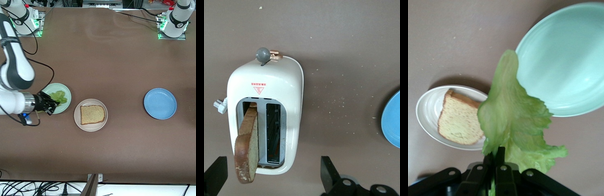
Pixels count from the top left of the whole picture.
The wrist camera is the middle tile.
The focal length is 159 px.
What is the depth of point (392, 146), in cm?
44.4
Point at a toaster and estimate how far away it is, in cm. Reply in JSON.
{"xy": [291, 98], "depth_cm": 25.6}
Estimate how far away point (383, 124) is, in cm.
40.2
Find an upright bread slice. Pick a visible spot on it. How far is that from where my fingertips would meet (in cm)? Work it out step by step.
Where the fingertips would meet: at (274, 159), depth ≈ 16.4 cm
Upright bread slice: at (247, 151), depth ≈ 22.2 cm
Ahead = object depth − fingertip depth = 22.2 − 16.4 = 5.8 cm
Right of the fingertips ≈ -4.2 cm
Down from the fingertips ≈ 1.0 cm
Distance = √(ahead² + right² + down²) = √(5.8² + (-4.2)² + 1.0²) = 7.2 cm
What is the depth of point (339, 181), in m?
0.107
